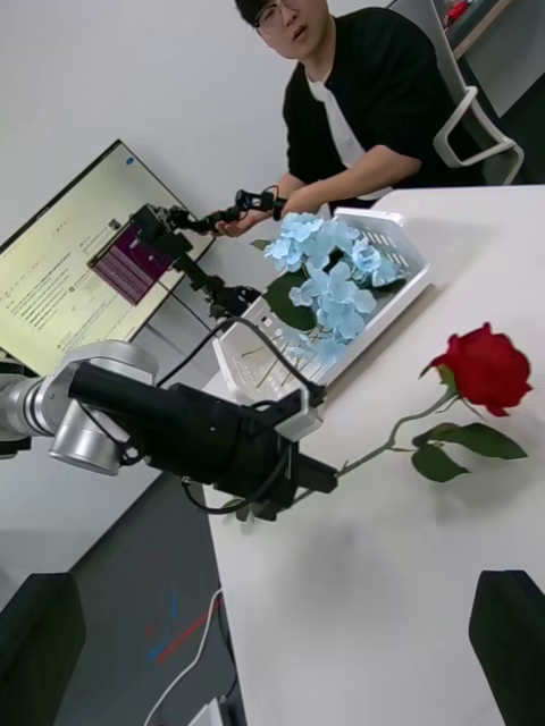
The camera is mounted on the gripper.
> Say whether the lit monitor at 80,268 is located less than 1m from the camera that shot this.
a. Yes b. No
b. No
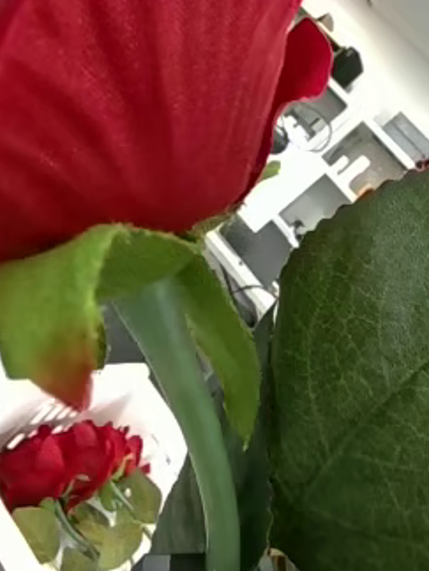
> Say whether pixel 260,208 is located less than 6.7m from the camera that shot this.
a. Yes b. No
a. Yes
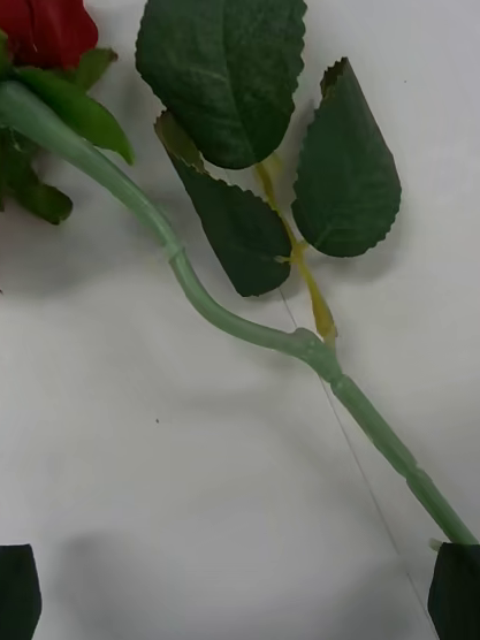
> Say whether pixel 91,549 is located less than 0.2m from the camera that shot this.
a. No b. Yes
b. Yes
